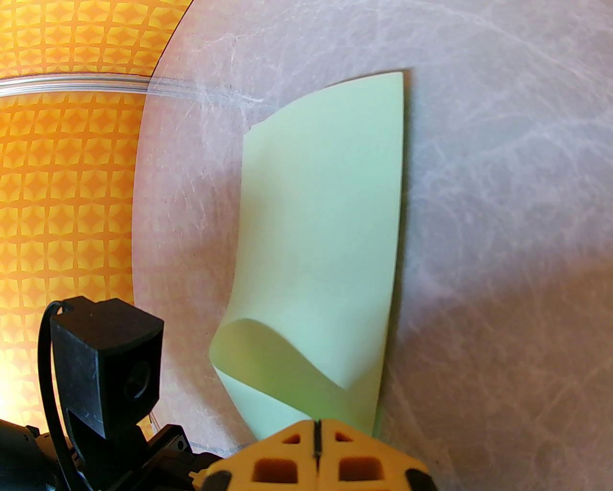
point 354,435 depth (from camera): 7.7 cm.
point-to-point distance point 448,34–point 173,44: 47.6 cm.
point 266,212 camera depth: 13.1 cm.
